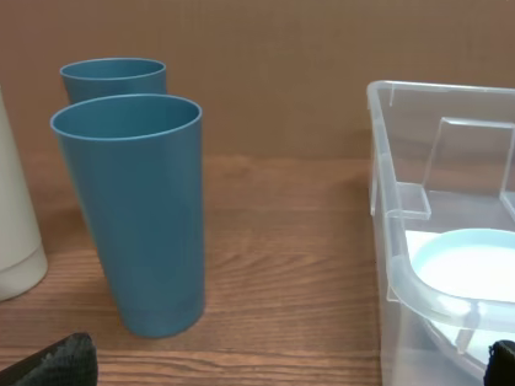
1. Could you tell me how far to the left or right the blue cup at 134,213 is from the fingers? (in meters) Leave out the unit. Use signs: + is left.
+0.096
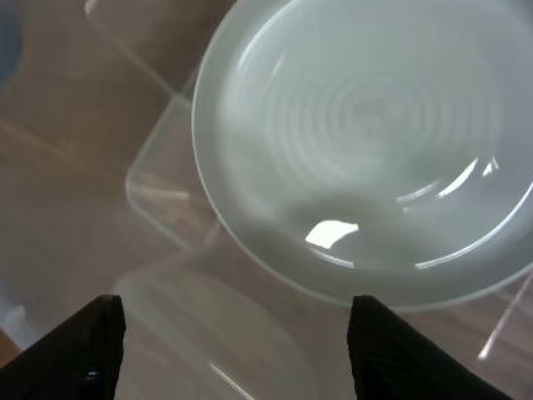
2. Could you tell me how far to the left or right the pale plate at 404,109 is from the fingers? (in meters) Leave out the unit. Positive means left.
-0.094
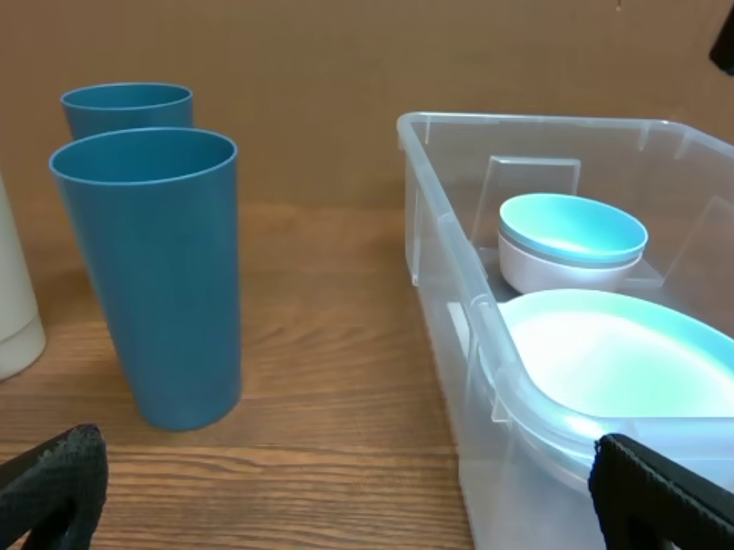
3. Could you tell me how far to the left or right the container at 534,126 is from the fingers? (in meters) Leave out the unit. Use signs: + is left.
-0.157
